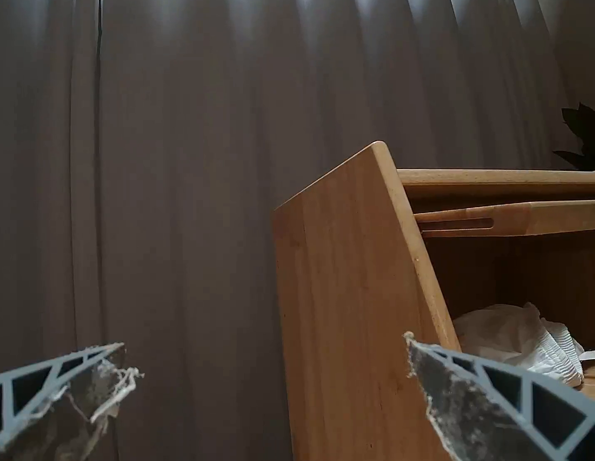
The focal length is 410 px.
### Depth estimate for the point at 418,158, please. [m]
1.34m.

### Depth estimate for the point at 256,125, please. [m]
1.23m.

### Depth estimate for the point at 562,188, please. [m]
0.39m.

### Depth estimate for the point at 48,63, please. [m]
1.00m.

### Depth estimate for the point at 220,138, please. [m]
1.16m.

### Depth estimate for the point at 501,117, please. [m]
1.50m.

